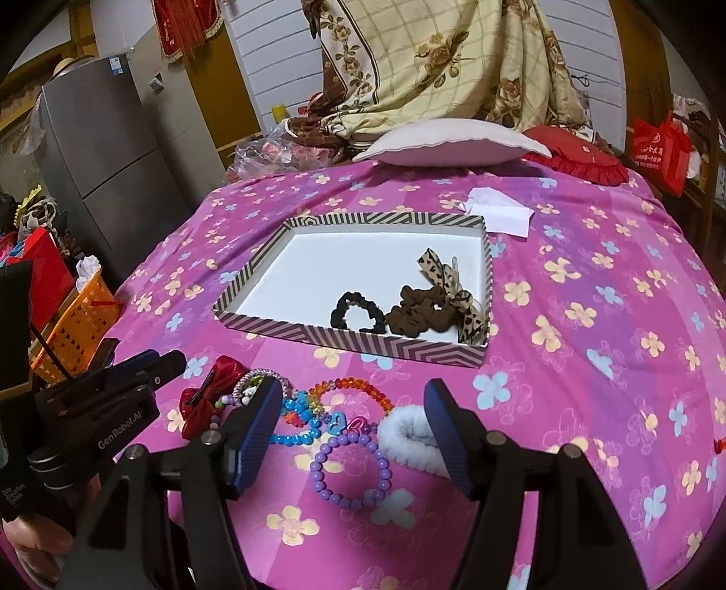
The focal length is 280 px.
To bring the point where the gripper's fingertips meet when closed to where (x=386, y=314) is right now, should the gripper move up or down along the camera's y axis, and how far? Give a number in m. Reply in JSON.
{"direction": "up", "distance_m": 0.032}

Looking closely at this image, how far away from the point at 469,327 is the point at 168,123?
1.976 m

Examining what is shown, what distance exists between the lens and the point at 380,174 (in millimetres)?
619

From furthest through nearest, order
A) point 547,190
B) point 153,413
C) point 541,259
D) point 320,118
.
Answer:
1. point 320,118
2. point 547,190
3. point 541,259
4. point 153,413

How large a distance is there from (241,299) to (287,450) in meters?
0.237

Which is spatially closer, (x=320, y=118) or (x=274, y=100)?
(x=320, y=118)

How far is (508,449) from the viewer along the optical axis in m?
0.067

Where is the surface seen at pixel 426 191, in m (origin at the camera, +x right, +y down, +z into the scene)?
(0.155, -0.243, 0.516)

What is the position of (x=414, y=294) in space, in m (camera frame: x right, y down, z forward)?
(0.066, -0.017, 0.284)

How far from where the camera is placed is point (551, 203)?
405mm

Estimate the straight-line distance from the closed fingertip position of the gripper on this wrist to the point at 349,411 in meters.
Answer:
0.126

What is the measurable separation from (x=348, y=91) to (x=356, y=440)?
1.150m

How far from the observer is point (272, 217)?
59.5cm

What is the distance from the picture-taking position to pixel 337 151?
0.878m

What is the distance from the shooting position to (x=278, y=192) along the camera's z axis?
0.701 meters

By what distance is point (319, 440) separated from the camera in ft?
0.747

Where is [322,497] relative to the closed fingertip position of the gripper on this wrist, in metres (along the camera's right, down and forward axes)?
(-0.024, 0.114, 0.058)

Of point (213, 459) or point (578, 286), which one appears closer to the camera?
point (213, 459)

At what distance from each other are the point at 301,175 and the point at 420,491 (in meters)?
0.844

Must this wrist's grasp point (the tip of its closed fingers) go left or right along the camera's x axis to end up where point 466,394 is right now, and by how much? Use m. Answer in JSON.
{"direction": "right", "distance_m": 0.102}

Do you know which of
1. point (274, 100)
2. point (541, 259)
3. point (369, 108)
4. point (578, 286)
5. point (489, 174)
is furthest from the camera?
point (274, 100)

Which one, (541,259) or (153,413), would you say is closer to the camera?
(153,413)

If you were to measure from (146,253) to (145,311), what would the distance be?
971 mm

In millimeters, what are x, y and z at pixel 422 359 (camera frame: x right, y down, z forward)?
(68, 46, 253)

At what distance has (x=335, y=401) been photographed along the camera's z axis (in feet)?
0.827

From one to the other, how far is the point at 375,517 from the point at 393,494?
24 mm

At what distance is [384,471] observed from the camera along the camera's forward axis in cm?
19.2
